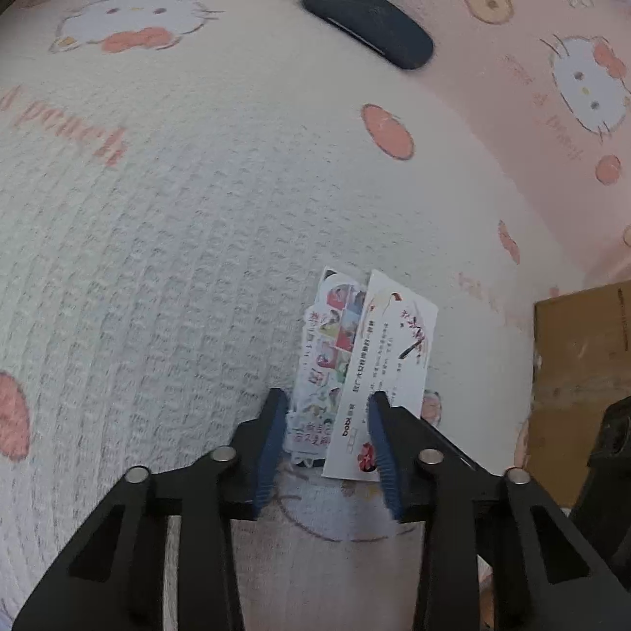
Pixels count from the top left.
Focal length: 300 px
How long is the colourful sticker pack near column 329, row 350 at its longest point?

94 millimeters

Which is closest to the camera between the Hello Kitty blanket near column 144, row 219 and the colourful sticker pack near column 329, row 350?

the Hello Kitty blanket

